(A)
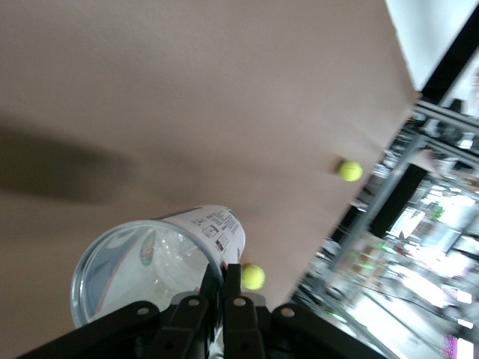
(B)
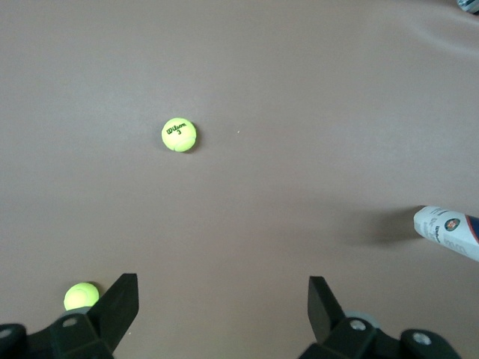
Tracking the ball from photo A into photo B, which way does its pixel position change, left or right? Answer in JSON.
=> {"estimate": "left"}
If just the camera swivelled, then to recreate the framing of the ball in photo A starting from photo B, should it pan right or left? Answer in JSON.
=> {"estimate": "left"}
